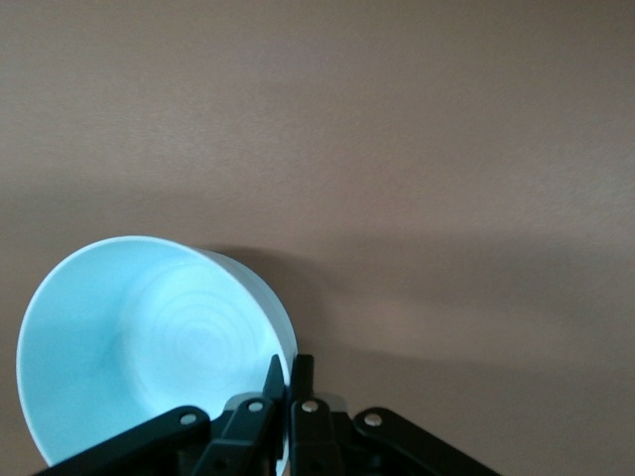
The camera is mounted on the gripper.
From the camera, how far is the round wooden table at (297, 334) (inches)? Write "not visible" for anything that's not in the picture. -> not visible
